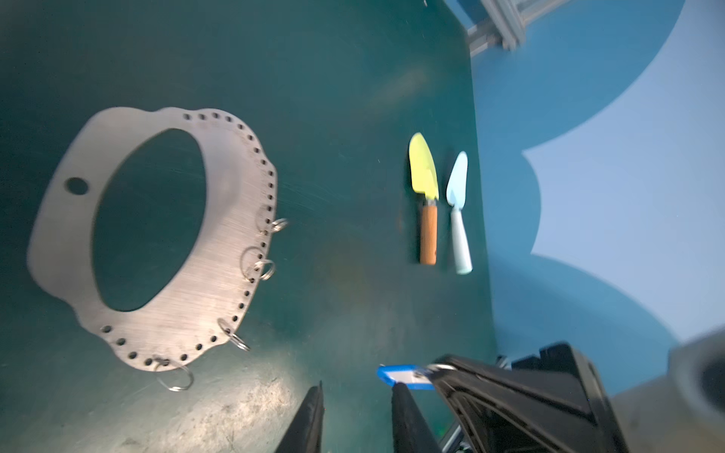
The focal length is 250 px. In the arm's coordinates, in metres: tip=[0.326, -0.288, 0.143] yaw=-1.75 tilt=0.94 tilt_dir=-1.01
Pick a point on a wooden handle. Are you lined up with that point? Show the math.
Wooden handle: at (429, 219)
Where the gripper would land if lowered vertically: (226, 342)
Error right in the picture: about 0.255 m
Error up in the picture: about 0.119 m
Picture right, in the arm's axes = (cos(yaw), sin(yaw)) = (cos(-1.75), sin(-1.75)) = (-0.178, -0.984)
Picture up, in the arm's axes = (-sin(yaw), cos(yaw)) = (0.984, -0.178)
Move = error right * picture right + error up * picture up = 0.255 * (-0.178, -0.984) + 0.119 * (0.984, -0.178) = (0.072, -0.272) m
Goal = tip + move = (0.326, -0.288) + (0.072, -0.272) = (0.398, -0.560) m
Length of the move = sqrt(0.072^2 + (-0.272)^2) = 0.281 m
Lined up (within 0.02 m)? 0.281 >= 0.02, so no
